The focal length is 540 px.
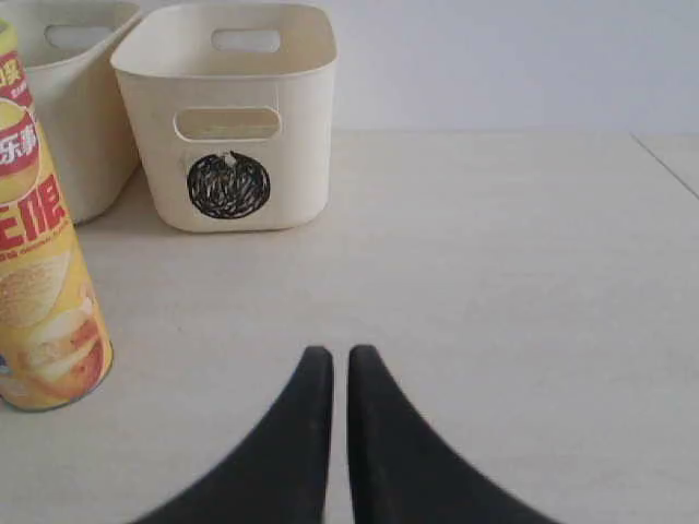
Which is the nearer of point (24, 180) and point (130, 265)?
point (24, 180)

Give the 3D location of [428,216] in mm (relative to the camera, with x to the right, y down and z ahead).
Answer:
(76, -21, 506)

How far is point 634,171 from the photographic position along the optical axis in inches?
23.03

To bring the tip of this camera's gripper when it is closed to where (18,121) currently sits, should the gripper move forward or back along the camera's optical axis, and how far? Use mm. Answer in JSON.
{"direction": "forward", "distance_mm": 128}

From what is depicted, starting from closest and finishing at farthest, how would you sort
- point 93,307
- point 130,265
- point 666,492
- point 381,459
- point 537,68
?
point 381,459
point 666,492
point 93,307
point 130,265
point 537,68

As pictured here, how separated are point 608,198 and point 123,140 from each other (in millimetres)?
477

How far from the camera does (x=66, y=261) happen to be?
291 millimetres

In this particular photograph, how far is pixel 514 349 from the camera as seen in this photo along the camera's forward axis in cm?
36.5

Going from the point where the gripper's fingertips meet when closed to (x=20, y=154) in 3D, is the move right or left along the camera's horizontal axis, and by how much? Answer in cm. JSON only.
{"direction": "left", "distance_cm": 15.2}

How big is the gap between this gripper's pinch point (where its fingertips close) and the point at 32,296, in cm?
22.9

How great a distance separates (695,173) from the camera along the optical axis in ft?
1.925

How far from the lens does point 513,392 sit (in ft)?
1.098

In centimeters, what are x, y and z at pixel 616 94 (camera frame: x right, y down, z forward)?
(31.7, -17.2, 64.3)

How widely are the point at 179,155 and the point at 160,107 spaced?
4.0 cm

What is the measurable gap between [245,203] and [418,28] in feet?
0.989

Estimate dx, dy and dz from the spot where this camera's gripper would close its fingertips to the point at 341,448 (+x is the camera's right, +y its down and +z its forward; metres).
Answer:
(-0.003, 0.085, 0.183)

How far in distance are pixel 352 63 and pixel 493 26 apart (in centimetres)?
16.1

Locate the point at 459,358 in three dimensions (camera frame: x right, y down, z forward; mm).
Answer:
(74, 79, 357)

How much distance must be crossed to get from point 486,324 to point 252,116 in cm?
26.1

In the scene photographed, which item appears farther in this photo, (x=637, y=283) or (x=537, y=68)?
(x=537, y=68)

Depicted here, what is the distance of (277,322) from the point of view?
0.383 metres

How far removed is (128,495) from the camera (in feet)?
0.912

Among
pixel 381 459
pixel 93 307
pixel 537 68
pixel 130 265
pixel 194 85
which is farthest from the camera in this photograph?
pixel 537 68

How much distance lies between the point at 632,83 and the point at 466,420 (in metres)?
0.503

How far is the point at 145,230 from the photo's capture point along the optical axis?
480 millimetres

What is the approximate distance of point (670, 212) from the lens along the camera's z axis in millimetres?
516

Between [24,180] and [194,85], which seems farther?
[194,85]
